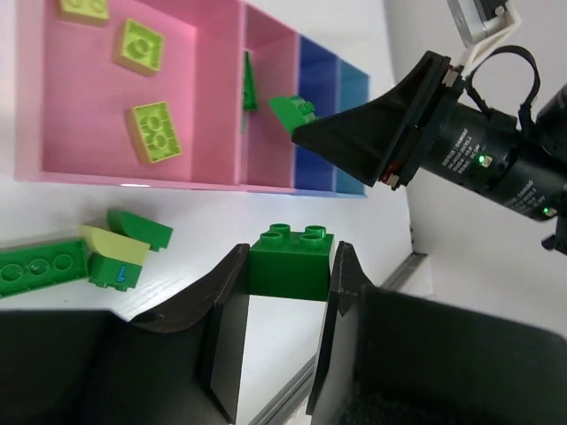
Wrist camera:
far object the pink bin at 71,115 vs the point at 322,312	the point at 322,312
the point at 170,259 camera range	0.340 m
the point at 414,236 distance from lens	0.835 m
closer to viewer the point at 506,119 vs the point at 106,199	the point at 506,119
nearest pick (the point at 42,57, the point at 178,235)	the point at 42,57
